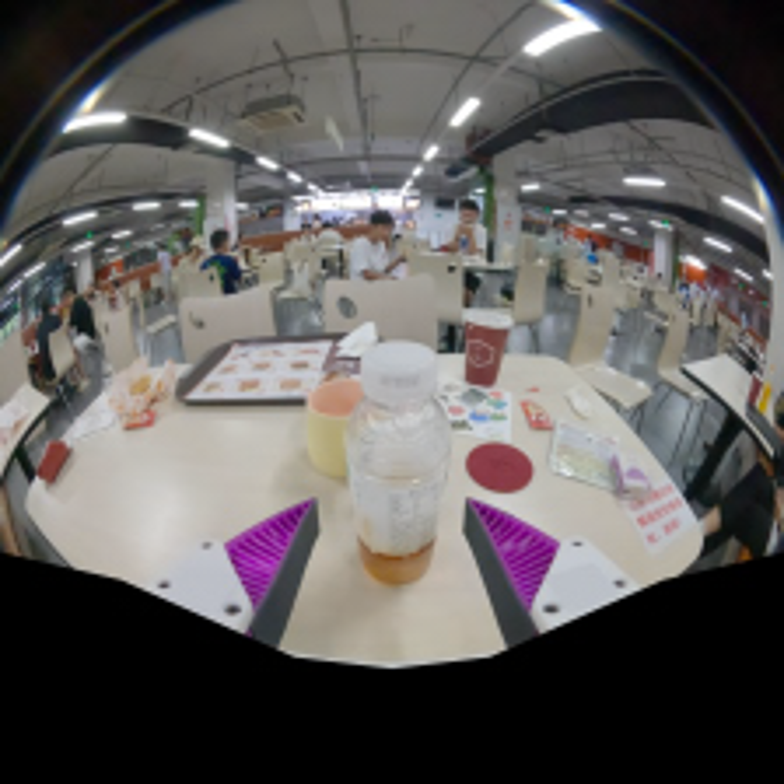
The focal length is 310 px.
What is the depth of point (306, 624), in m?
0.192
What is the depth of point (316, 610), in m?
0.206
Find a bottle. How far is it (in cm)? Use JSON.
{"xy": [397, 439], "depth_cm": 15.9}
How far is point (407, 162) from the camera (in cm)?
624.0
